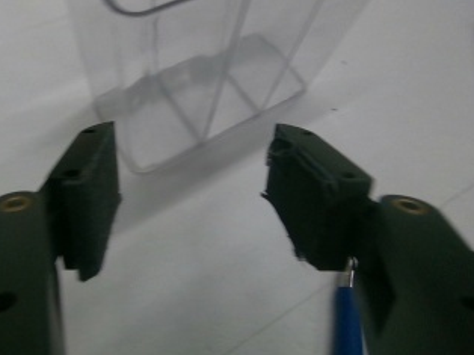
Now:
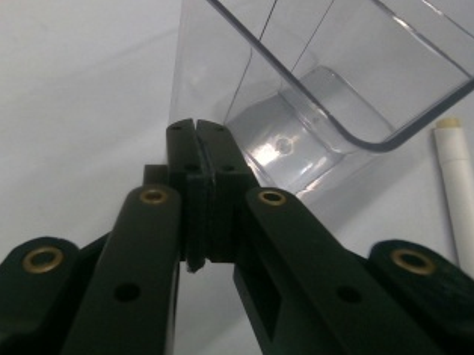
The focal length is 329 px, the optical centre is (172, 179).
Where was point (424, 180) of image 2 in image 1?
[473, 61]
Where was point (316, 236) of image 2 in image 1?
on the gripper
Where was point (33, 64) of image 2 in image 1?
out of view
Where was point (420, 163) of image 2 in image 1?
[469, 50]
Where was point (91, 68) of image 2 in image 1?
out of view
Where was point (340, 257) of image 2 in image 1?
on the gripper
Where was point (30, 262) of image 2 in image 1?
on the gripper
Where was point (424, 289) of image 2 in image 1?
on the gripper
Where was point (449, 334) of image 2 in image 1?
on the gripper
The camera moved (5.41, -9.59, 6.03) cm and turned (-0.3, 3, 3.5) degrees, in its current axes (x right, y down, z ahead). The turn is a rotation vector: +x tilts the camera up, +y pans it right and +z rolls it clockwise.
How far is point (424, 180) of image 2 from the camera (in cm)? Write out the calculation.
Match in image 1: (473, 61)
Lens distortion: small
Without the rotation = (473, 61) rotated by (0.3, -3, -3.5) degrees = (436, 47)
Parallax in y = 47 - 180 = -133 px
Pixels from centre = 47 - 179 = -132 px
Depth = (focal length * move down - pixels from centre * move ahead) / parallax = (329 * (-9.59) - (-132) * 6.03) / (-133) = (-3155.11 - (-795.96)) / (-133) = -2359.15 / (-133) = 17.7 cm
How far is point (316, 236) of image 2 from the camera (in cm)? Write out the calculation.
Match in image 1: it moves with the camera, so can't triangulate
Depth ~ 6.7 cm
